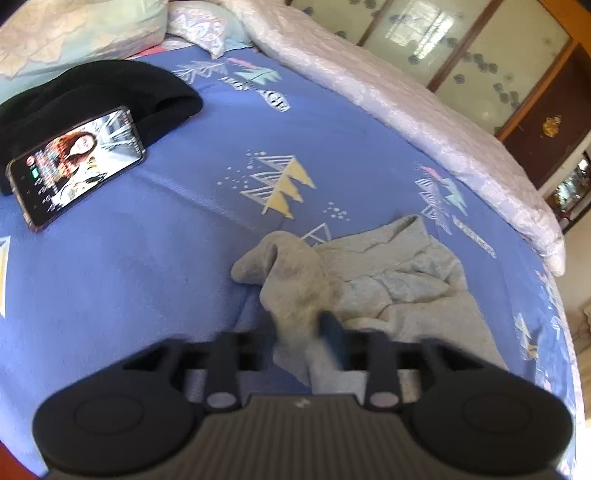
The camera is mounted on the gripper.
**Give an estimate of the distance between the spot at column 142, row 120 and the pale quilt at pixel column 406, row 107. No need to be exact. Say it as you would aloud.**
seventy-six centimetres

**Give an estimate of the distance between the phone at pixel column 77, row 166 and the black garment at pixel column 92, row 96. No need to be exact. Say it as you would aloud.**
ten centimetres

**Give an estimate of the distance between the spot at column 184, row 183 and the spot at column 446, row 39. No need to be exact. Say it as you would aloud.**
two hundred eleven centimetres

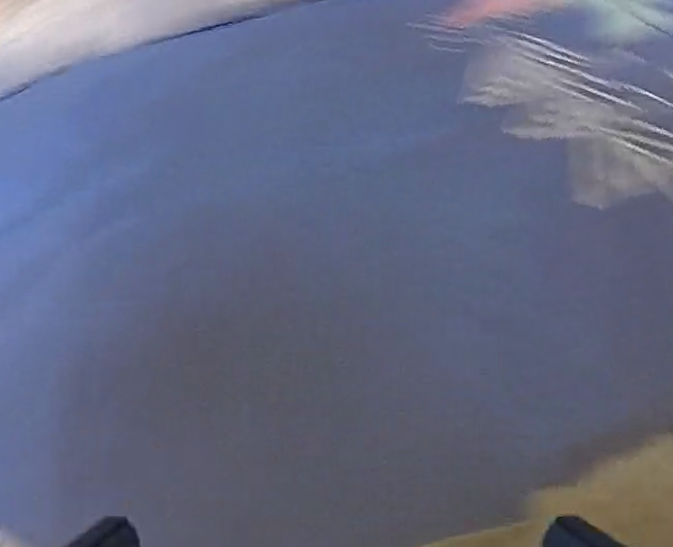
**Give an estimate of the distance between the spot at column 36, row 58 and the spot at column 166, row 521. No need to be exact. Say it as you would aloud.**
forty-seven centimetres

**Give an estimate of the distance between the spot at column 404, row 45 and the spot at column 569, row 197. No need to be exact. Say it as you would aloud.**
twenty centimetres

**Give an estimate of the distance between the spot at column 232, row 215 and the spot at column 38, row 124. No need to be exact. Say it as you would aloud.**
twenty-three centimetres

